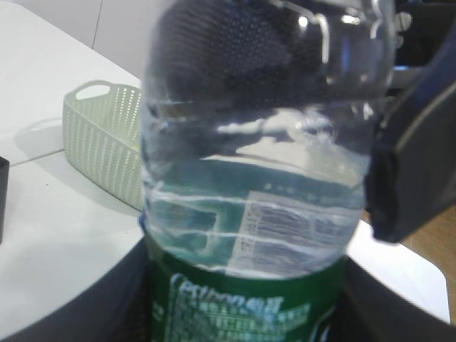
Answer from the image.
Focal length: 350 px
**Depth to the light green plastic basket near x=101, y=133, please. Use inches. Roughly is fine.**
17 inches

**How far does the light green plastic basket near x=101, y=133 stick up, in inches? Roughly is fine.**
4 inches

